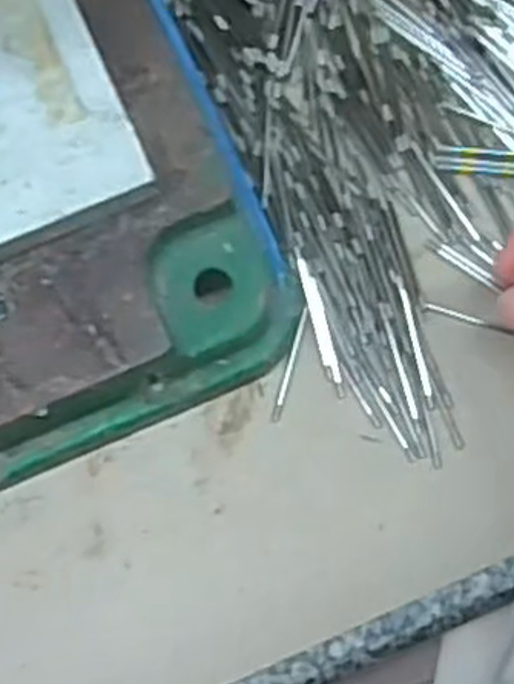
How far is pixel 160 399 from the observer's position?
31.7cm

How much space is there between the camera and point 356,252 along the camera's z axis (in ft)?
1.095

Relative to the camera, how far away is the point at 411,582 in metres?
0.311

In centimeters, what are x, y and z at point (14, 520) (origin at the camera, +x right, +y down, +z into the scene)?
(-7.7, 5.8, 32.1)

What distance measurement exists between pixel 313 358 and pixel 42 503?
99 millimetres

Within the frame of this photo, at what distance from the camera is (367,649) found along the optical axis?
30.6 cm

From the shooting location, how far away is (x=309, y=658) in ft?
1.006

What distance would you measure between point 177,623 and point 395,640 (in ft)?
0.227

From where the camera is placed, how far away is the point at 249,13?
14.00 inches

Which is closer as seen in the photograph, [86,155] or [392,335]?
[86,155]

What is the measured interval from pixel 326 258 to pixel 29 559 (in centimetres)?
13.5

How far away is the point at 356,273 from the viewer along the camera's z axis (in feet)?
1.088

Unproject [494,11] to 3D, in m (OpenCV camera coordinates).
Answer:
(0.081, -0.111, 0.351)

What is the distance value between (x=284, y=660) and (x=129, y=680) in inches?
1.92

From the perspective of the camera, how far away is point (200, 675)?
0.306m

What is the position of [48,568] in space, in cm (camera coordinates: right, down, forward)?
(-6.6, 7.2, 31.5)

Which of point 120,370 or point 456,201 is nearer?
point 120,370

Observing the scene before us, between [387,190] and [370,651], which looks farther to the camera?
[387,190]

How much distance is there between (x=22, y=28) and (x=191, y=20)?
7.1 centimetres

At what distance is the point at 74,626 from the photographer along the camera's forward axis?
0.312m
